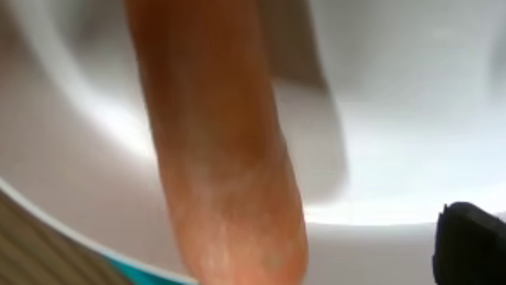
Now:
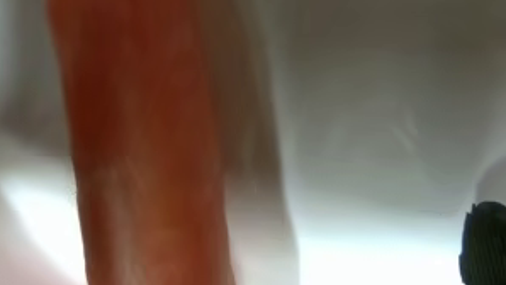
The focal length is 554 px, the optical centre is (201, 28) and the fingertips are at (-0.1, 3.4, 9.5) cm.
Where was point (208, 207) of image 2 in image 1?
[258, 104]
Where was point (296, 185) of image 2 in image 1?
[338, 77]
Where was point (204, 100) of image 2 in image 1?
out of view
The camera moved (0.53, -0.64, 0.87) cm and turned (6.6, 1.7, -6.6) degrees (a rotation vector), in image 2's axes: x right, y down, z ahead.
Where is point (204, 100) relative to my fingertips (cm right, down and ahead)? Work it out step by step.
Same point in image 1: out of view, so can't triangulate
Depth ≈ 7.9 cm
Right of the camera = (x - centre x) * depth / focal length = (204 - 201) * 7.9 / 554 = 0.0 cm
Down from the camera = (y - centre y) * depth / focal length = (100 - 28) * 7.9 / 554 = 1.0 cm
From the fingertips = (right, down, depth) - fingertips = (0.0, 1.0, 7.9) - (-0.1, 3.4, 9.5) = (0.1, -2.4, -1.6) cm
Between the fingers? no
